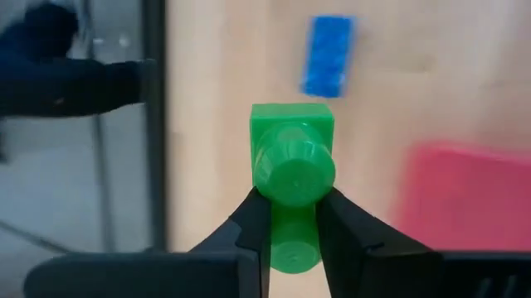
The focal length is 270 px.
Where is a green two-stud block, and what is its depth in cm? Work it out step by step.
Position in the image: (292, 127)
Opposite edges: (291, 104), (294, 272)
Size in pixels = sqrt((294 - 291)**2 + (272 - 104)**2) = 168 px
Actual size ~ 6.3 cm
Depth = focal length * actual size / size in pixels = 270 * 6.3 / 168 = 10.1 cm
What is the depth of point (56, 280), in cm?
3.6
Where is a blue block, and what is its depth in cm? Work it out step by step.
Position in the image: (330, 41)
Opposite edges: (307, 53), (349, 59)
Size in pixels = sqrt((349 - 307)**2 + (59 - 53)**2) = 42 px
Actual size ~ 3.5 cm
Depth = focal length * actual size / size in pixels = 270 * 3.5 / 42 = 22.5 cm
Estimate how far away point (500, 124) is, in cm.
21.1
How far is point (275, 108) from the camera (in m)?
0.106
